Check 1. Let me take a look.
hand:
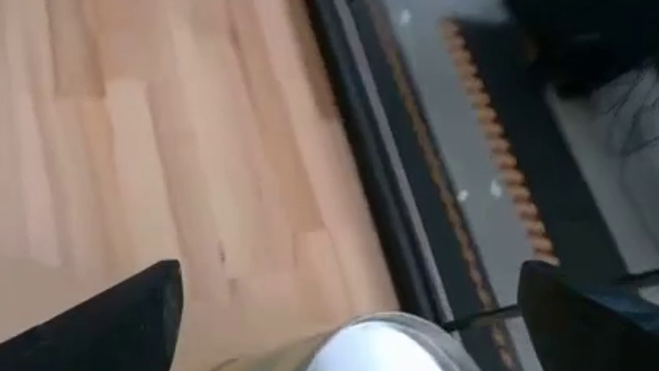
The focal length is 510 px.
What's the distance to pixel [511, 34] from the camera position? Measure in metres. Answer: Approx. 2.25m
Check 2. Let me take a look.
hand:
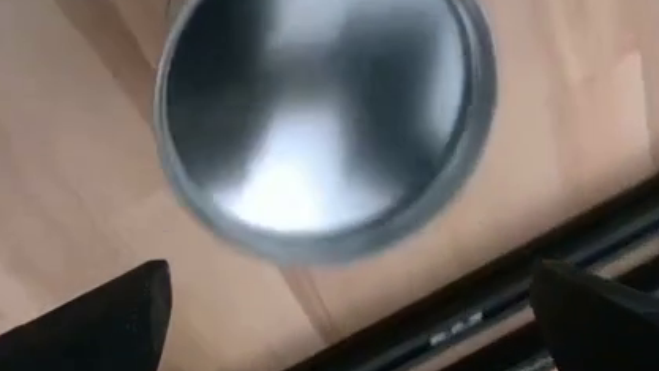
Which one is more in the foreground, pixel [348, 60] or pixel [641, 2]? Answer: Pixel [348, 60]
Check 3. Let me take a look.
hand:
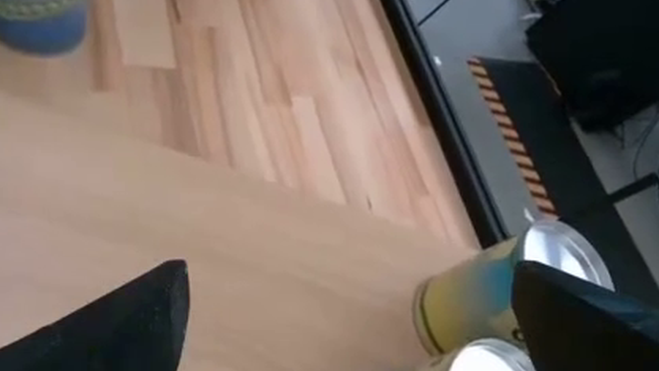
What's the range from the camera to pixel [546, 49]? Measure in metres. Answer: Approx. 2.41m
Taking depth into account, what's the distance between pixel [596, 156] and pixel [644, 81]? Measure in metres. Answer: Approx. 0.36m
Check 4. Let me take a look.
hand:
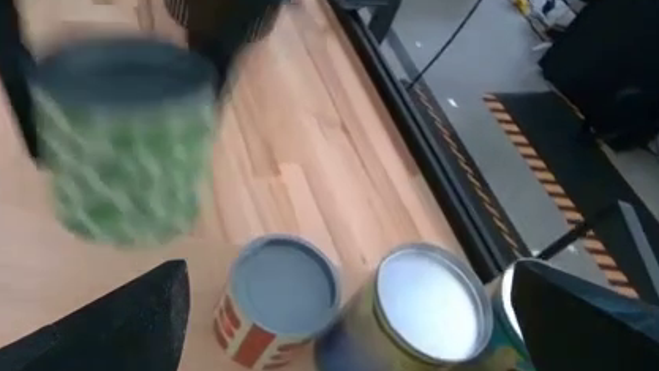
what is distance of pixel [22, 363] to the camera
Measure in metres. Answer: Approx. 0.06m
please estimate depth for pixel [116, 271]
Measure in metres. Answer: Approx. 0.32m
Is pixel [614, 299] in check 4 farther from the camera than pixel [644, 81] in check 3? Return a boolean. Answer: False
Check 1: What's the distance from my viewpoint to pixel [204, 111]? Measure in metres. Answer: Approx. 0.31m
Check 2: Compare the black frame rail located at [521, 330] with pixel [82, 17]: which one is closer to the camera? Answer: Pixel [82, 17]
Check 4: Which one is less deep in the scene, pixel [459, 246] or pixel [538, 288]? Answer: Pixel [538, 288]
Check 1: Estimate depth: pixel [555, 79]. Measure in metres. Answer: Approx. 2.21m
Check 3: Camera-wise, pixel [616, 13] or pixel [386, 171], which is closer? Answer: Pixel [386, 171]
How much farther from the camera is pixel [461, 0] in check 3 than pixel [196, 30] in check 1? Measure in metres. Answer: 2.07m
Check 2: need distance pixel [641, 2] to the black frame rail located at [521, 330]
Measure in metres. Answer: Approx. 0.17m
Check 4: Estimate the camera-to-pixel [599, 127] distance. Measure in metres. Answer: Approx. 2.27m
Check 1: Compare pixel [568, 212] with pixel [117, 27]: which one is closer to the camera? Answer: Pixel [117, 27]
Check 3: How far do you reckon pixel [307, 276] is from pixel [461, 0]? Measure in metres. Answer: Approx. 2.36m
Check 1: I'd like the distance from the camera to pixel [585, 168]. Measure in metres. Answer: Approx. 2.12m
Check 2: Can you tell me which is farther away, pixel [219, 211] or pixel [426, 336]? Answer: Pixel [426, 336]
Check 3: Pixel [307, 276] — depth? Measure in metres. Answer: Approx. 0.32m
